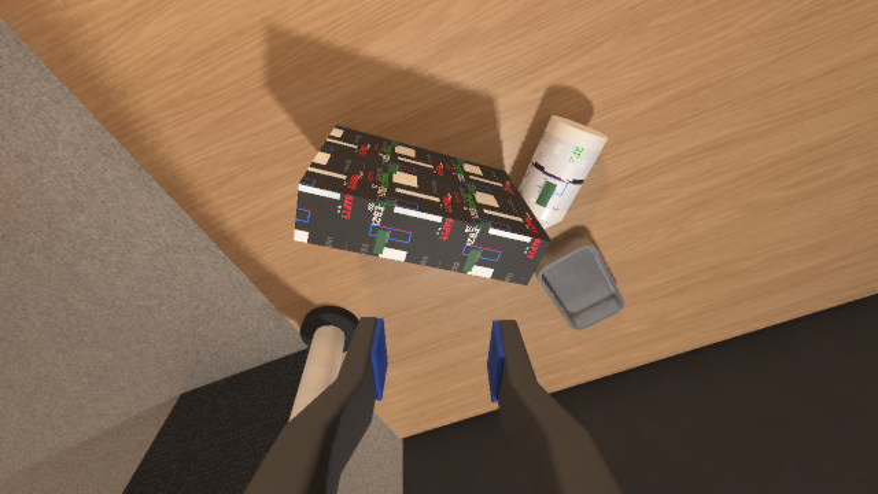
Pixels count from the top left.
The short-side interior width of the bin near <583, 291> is 79 mm.
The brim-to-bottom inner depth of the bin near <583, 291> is 27 mm.
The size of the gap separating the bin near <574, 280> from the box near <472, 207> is 111 mm.
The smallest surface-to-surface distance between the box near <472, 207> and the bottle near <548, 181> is 14 mm.
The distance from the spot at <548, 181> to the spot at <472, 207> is 124 mm.
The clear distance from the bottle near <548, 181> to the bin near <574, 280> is 50 mm.
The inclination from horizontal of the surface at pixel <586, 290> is 0°.
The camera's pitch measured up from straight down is 34°.
